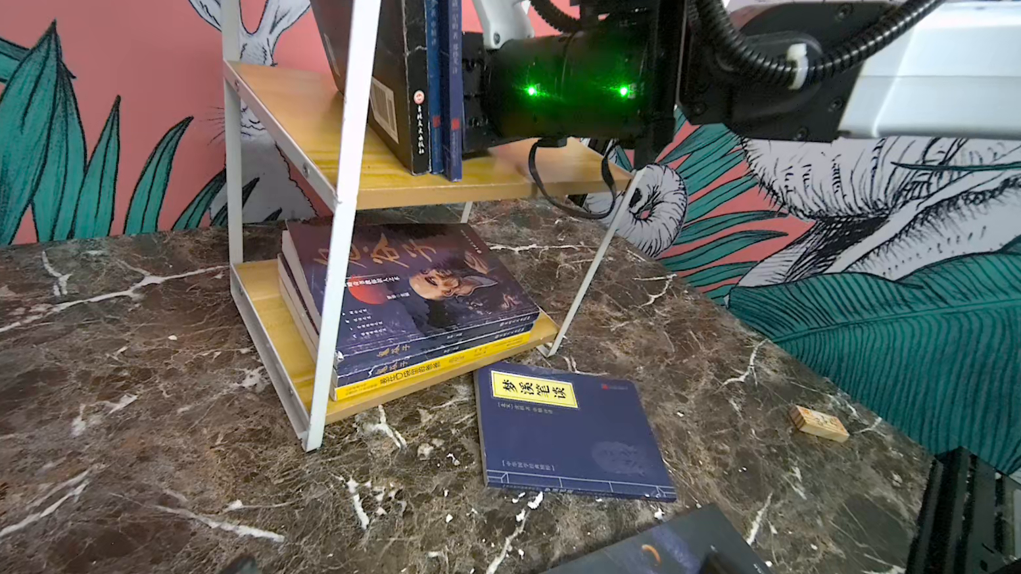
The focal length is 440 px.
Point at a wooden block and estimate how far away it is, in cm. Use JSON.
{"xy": [814, 423], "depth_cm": 54.9}
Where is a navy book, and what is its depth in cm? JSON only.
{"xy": [565, 429], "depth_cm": 43.4}
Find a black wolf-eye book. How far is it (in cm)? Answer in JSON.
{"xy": [398, 116], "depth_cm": 25.9}
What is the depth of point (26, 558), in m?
0.254
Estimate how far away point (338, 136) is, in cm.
28.4
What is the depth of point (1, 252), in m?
0.412
